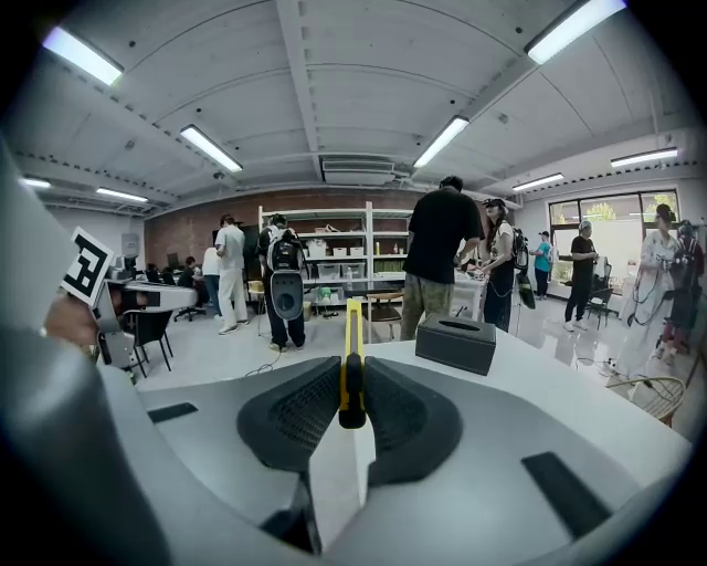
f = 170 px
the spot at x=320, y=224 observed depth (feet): 10.7
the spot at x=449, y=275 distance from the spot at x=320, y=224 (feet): 9.3
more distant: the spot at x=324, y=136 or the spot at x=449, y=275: spot at x=324, y=136
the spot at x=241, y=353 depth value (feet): 5.1
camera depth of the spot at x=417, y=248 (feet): 3.9
